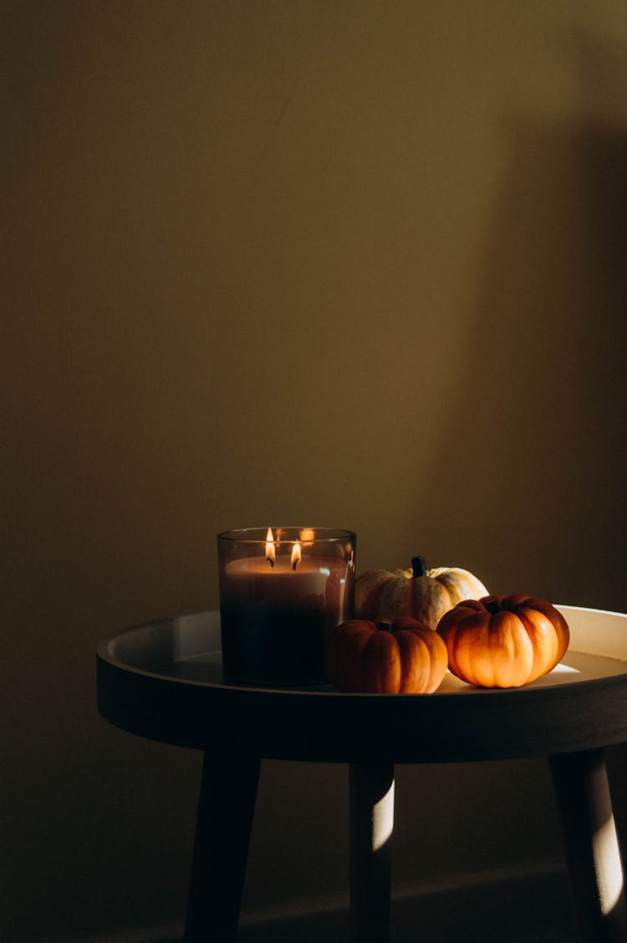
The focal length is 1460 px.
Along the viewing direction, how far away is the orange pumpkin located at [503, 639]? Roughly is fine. 1.0 m
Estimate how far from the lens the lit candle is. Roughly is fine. 1.0 m
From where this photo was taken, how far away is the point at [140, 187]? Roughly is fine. 1.4 m
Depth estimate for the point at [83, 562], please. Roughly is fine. 1.4 m
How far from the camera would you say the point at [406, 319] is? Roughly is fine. 1.5 m
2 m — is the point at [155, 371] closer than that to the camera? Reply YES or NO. YES
